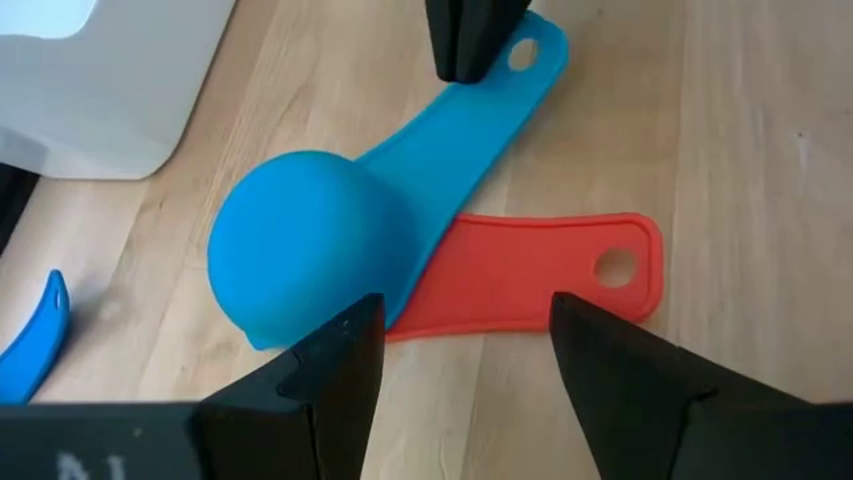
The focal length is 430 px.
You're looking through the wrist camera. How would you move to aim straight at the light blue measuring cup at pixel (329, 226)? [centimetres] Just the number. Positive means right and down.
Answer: (-3.9, -1.8)
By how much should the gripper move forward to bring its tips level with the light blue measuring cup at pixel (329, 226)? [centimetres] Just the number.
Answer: 2.1
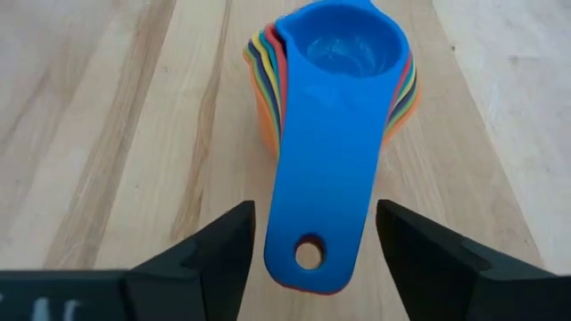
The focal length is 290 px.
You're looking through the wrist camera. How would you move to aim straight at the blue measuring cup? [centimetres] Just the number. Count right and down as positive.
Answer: (1.6, -6.2)
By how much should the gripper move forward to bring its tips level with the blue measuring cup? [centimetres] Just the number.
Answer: 4.6
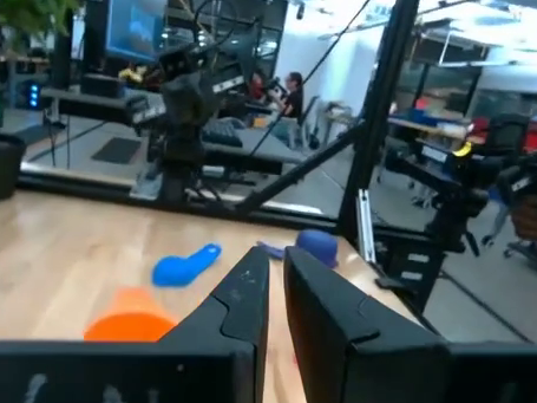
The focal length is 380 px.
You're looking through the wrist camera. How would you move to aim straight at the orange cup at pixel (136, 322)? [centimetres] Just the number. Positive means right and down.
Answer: (-9.7, 15.1)
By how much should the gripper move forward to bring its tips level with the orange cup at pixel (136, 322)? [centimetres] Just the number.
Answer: 17.3
